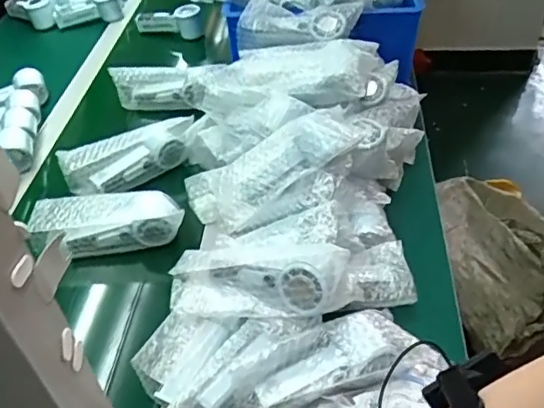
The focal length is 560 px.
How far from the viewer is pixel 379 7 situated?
923mm

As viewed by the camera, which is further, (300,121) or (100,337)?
(100,337)

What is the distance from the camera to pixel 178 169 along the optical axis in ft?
2.992

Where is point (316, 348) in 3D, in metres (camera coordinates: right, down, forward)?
(0.047, 0.152, 0.586)

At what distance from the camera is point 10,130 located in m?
0.907

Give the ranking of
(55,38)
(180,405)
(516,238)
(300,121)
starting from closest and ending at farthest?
(180,405) → (300,121) → (516,238) → (55,38)

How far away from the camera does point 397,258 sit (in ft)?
2.243

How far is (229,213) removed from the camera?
74.3cm

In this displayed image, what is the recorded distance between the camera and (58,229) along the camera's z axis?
2.430 ft

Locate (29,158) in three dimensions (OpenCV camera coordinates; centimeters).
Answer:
(-39.5, -7.4, 90.5)

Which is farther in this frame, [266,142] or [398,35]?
[398,35]

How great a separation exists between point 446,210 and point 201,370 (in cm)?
79.6

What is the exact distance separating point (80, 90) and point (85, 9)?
0.885ft

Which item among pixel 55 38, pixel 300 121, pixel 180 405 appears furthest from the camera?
pixel 55 38

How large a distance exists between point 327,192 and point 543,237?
75.2cm

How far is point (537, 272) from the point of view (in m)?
1.030

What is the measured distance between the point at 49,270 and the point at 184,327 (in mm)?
354

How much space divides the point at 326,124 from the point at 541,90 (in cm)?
192.3

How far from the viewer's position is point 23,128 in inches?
36.09

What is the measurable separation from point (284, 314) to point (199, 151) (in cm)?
36.7

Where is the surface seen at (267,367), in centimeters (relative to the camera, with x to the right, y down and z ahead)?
(-0.5, 17.0, 57.8)

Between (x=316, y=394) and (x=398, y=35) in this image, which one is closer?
(x=316, y=394)

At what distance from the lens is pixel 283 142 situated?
729 millimetres
